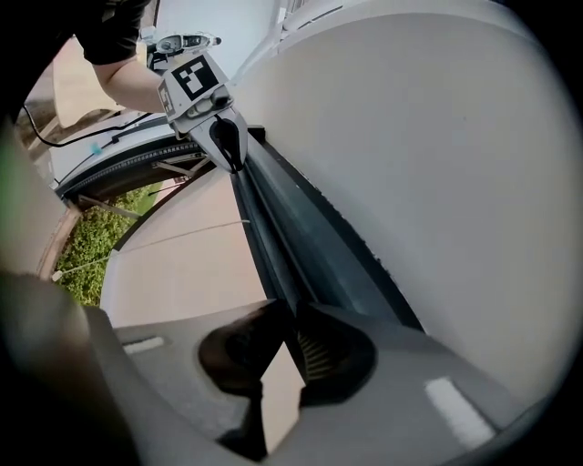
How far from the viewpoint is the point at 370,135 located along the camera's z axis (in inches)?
5.72

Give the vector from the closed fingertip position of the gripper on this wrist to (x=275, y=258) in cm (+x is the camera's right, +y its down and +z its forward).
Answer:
(-0.9, -2.7, 2.9)

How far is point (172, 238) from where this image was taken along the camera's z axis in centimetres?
34.4

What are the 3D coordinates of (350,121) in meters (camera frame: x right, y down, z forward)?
(0.087, -0.165, 0.163)

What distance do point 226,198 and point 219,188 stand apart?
0.076 metres

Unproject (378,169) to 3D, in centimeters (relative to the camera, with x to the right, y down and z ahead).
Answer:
(11.2, -8.1, 15.2)

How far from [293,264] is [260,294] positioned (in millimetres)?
137

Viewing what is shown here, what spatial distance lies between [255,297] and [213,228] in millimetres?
213

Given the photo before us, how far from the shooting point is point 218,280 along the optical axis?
9.90 inches

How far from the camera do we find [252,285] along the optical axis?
23.7 centimetres

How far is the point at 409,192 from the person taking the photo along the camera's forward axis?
0.125m

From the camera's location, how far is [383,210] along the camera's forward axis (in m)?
0.161

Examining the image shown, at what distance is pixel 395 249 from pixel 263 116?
2.040 ft

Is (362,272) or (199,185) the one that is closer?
(362,272)

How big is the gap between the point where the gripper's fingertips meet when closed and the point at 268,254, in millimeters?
47

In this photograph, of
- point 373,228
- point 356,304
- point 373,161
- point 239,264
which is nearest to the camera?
point 356,304

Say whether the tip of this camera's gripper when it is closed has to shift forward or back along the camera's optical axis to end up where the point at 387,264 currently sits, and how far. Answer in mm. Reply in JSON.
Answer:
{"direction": "forward", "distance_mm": 62}

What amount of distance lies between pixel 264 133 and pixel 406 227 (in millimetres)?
546

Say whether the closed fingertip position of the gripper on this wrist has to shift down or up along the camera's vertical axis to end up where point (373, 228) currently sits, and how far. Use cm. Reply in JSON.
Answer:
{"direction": "up", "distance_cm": 5.8}

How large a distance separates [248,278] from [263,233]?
5.49 inches

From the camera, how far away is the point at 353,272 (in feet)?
0.376

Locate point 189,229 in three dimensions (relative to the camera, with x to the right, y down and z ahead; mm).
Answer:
(-300, -7, 346)

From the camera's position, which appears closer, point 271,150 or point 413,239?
point 413,239

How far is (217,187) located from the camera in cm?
42.1

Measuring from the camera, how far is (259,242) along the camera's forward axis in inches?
5.72

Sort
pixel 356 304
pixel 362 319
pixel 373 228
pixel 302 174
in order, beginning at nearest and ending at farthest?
pixel 362 319, pixel 356 304, pixel 373 228, pixel 302 174

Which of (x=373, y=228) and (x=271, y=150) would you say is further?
(x=271, y=150)
